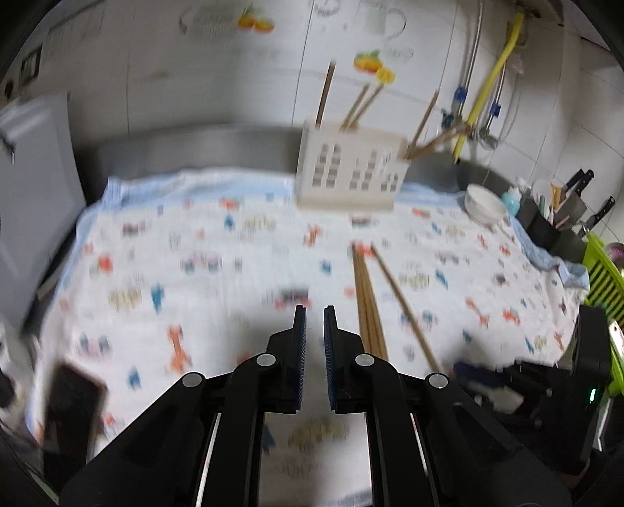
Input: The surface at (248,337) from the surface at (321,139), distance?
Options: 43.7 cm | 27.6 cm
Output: 27.6 cm
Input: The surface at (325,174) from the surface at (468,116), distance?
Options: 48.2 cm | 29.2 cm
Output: 48.2 cm
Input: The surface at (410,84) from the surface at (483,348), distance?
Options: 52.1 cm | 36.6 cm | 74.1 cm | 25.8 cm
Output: 52.1 cm
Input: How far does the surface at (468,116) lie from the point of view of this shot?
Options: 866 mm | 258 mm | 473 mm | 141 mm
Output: 473 mm
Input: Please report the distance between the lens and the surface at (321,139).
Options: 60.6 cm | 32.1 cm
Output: 32.1 cm
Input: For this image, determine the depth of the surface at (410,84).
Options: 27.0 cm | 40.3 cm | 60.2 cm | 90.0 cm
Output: 40.3 cm
